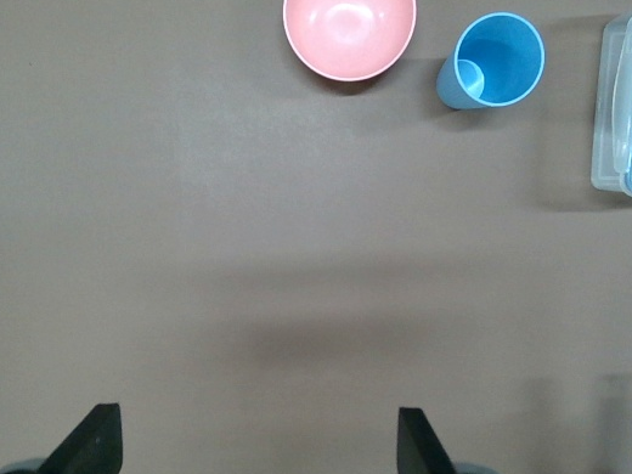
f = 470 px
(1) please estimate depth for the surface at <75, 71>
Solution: about 53 centimetres
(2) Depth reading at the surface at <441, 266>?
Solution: about 57 centimetres
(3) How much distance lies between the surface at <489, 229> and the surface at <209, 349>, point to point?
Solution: about 37 centimetres
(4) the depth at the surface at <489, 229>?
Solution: about 57 centimetres
